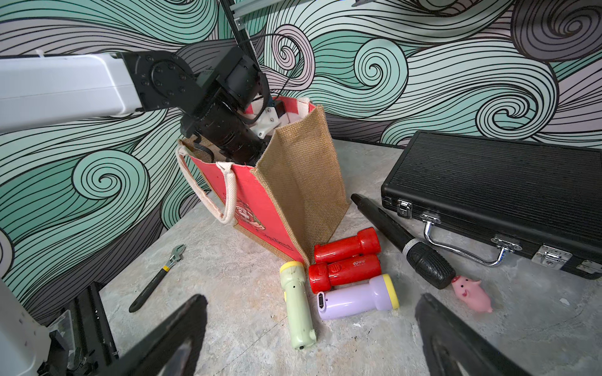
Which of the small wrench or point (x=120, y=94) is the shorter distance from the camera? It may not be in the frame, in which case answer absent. point (x=120, y=94)
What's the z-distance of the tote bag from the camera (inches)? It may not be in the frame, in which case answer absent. 13.2 in
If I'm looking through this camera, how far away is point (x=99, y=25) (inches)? 19.0 in
